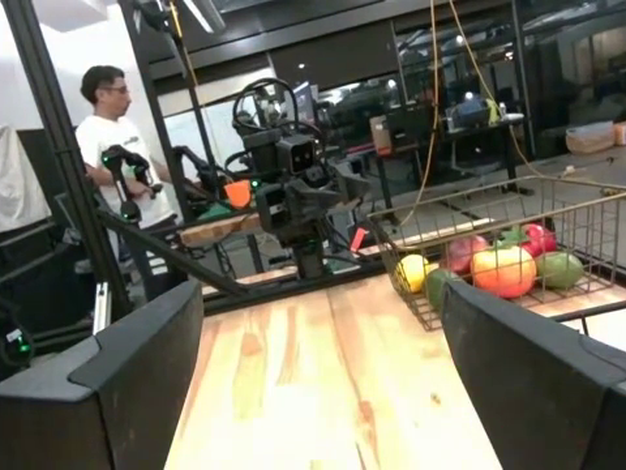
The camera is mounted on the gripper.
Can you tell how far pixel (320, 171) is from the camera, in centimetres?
It's about 58.5 centimetres away.
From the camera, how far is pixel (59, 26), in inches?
I'd estimate 112.4 inches.
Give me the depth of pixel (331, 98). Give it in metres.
3.797 metres or so.
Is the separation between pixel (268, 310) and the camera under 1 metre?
Yes.
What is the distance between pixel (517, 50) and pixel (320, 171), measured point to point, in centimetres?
They're about 416.5 centimetres apart.
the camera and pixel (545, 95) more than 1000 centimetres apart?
No.
